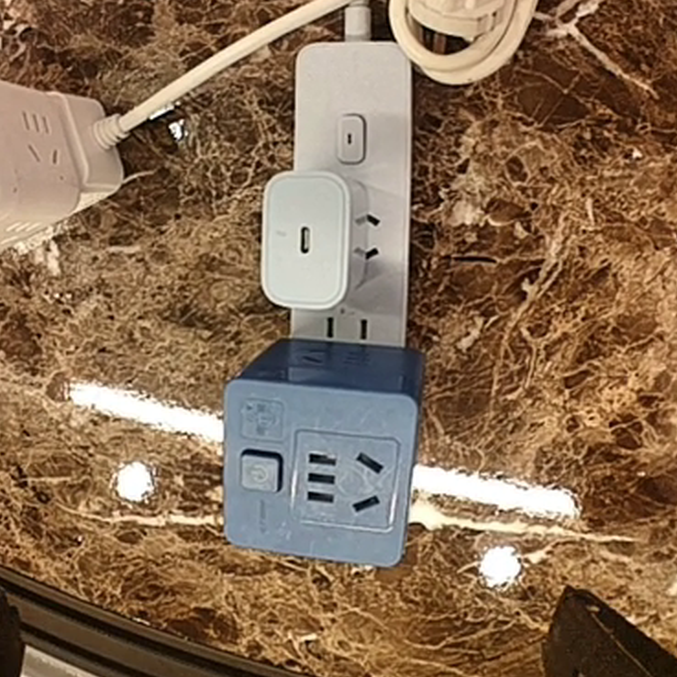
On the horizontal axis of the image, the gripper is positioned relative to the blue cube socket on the left.
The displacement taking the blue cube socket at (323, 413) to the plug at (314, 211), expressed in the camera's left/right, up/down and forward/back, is 2mm left, 60mm up and 8mm forward.
